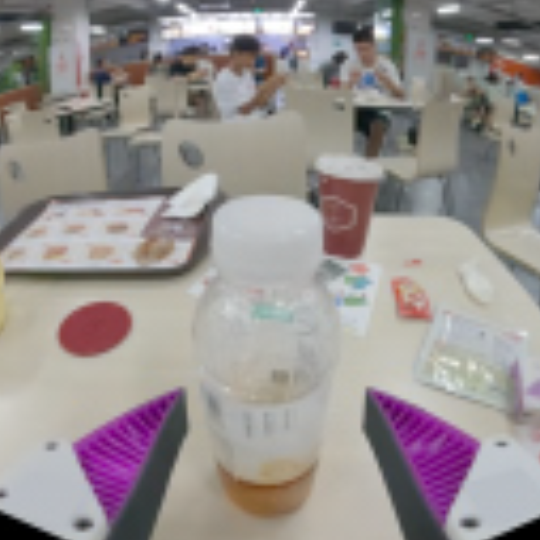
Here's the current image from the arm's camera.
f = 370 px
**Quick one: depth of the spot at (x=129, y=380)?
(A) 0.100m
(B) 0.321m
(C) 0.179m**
(B)

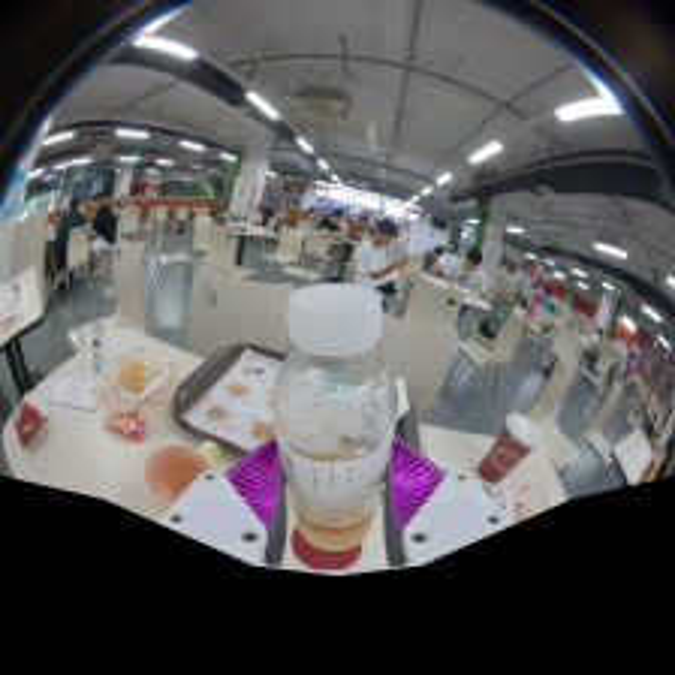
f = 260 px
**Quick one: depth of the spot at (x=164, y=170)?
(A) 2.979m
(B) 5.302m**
(B)

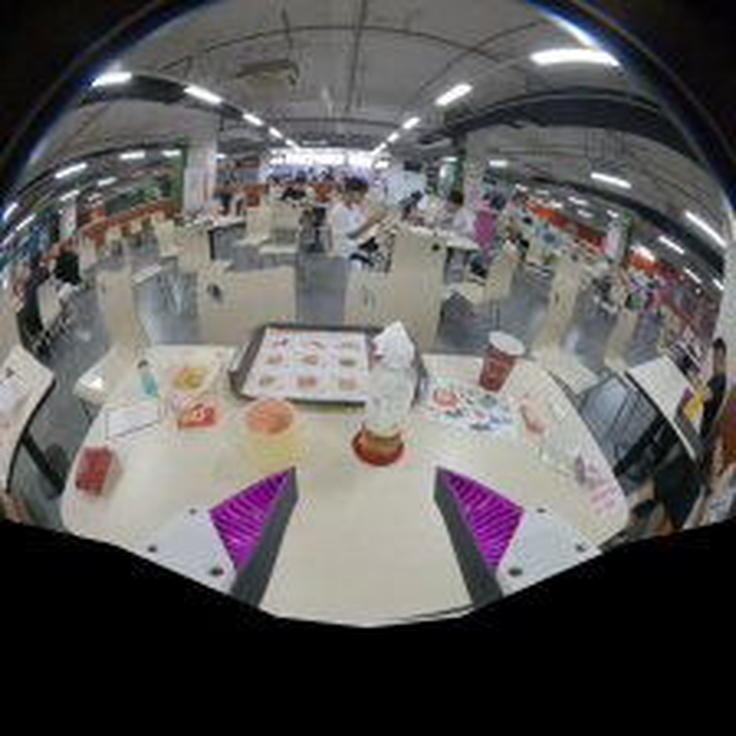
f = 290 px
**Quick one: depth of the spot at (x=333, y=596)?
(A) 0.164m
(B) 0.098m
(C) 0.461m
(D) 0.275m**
(D)

